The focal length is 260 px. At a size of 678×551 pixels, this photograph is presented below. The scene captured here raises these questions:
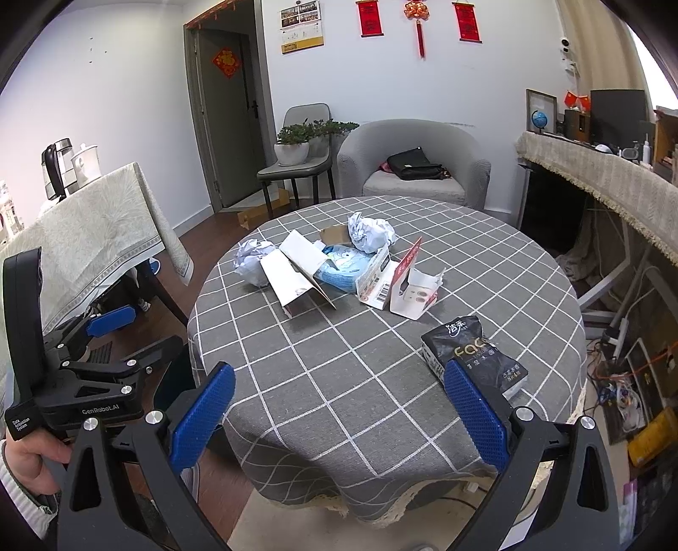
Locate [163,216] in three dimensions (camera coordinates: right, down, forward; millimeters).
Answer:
(-526, -208, 634)

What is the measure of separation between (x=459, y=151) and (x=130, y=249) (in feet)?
4.72

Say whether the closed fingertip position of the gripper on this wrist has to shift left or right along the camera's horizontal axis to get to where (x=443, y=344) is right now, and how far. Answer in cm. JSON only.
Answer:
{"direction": "right", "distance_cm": 7.4}

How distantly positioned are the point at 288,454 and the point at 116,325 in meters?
0.21

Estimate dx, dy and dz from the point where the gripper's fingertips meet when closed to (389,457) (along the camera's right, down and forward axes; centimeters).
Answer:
(3.1, 7.0, 0.3)

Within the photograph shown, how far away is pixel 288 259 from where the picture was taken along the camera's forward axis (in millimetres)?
255

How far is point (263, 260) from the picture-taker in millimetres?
263

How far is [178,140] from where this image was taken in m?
1.71

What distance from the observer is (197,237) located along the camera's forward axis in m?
1.89

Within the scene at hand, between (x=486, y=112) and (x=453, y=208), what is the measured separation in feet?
4.61

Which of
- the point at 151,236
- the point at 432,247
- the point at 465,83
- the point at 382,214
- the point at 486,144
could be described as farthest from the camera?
the point at 486,144

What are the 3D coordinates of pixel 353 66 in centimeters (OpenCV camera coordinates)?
(10.1, -145.1, 126.7)

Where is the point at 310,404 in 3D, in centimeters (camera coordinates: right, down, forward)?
(-2.0, 8.4, 17.0)

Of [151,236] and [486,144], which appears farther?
[486,144]

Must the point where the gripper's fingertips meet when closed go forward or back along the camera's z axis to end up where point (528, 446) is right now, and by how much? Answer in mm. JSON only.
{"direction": "back", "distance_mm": 82}

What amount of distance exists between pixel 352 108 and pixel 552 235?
5.109 ft

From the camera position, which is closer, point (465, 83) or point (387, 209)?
point (387, 209)

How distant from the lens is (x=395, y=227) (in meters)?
0.39

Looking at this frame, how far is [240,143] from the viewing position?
7.817 feet

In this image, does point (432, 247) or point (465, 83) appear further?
point (465, 83)

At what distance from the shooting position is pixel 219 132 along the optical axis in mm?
2070

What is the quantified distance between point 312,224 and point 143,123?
2116 millimetres

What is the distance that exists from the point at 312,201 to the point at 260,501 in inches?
75.47

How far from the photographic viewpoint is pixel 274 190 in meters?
2.70

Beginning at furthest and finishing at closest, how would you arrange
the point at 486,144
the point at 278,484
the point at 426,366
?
the point at 486,144 → the point at 278,484 → the point at 426,366

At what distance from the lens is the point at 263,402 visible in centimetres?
17.3

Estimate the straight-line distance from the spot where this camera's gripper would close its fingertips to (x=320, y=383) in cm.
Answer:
6.8
